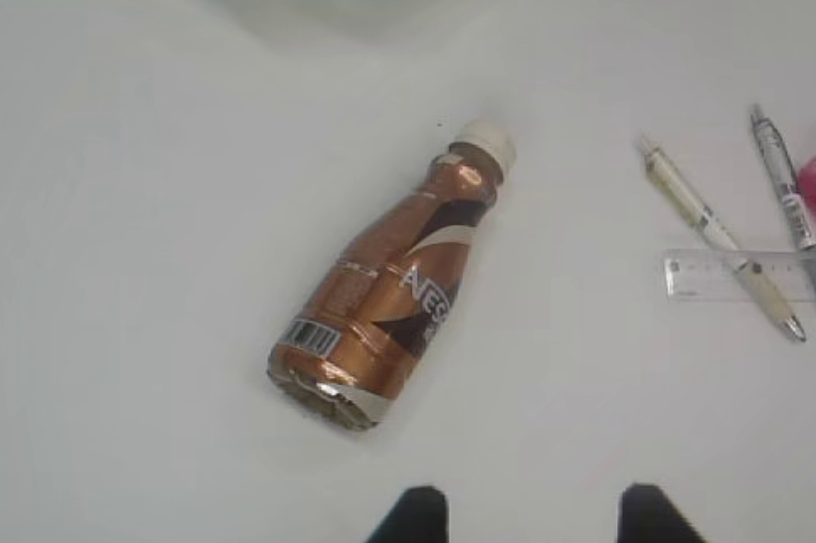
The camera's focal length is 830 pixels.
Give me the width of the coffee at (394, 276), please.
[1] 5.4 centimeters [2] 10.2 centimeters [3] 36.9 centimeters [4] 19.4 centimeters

[1] 5.4 centimeters

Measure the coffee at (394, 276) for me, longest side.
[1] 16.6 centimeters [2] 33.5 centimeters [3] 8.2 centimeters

[1] 16.6 centimeters

